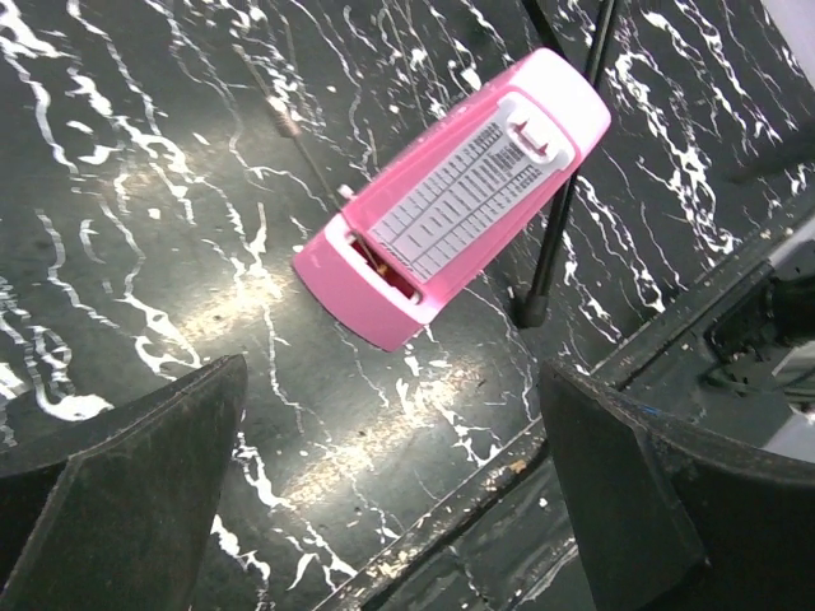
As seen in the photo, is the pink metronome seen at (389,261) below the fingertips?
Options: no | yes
no
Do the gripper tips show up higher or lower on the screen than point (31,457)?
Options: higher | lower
higher
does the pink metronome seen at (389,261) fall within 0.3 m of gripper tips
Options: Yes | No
Yes
